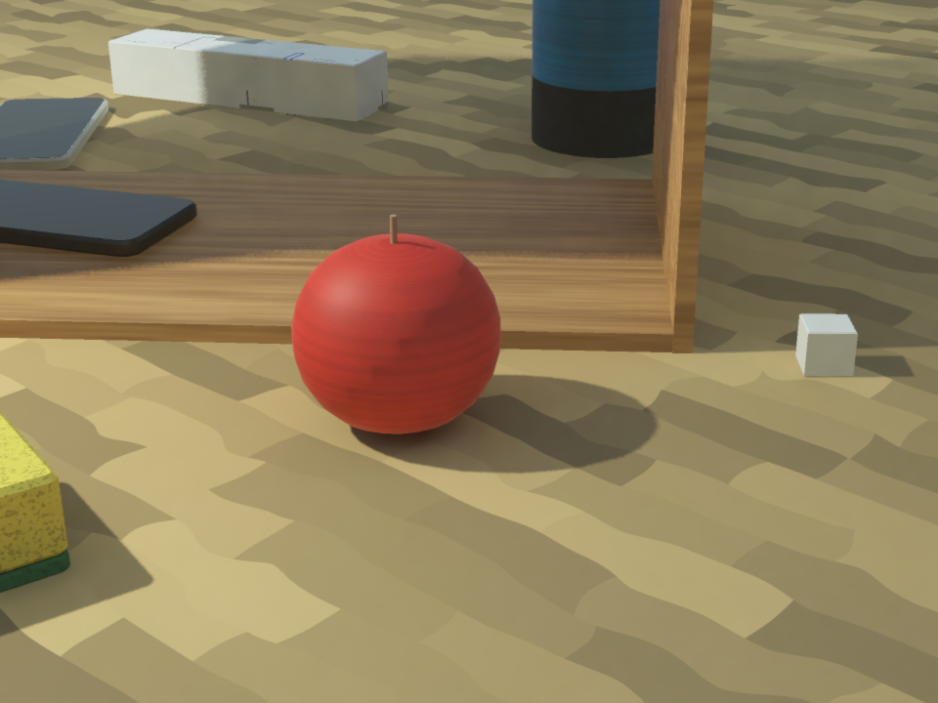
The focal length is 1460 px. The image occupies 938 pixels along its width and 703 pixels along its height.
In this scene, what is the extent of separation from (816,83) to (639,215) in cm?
34.3

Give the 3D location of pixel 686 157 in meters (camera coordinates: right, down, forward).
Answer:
(0.084, -0.075, 0.565)

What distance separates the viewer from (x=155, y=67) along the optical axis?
3.213 feet

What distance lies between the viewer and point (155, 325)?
0.612 metres

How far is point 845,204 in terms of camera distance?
773 mm

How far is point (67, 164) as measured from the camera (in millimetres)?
842

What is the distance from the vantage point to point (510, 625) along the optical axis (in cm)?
42.4

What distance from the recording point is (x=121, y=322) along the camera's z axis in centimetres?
61.2

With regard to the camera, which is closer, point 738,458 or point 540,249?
point 738,458

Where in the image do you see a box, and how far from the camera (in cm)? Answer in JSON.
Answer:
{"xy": [251, 73], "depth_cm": 95.0}

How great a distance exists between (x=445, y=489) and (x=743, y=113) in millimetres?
524

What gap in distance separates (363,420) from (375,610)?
0.319 feet

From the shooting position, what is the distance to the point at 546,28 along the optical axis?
84.3 centimetres

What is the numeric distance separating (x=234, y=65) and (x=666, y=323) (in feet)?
1.490

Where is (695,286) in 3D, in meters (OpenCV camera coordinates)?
(0.091, -0.026, 0.587)

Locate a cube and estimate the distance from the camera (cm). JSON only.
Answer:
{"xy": [826, 345], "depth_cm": 57.1}

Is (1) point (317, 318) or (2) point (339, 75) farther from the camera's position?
(2) point (339, 75)

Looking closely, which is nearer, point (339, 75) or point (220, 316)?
point (220, 316)

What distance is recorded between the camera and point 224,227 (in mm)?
723
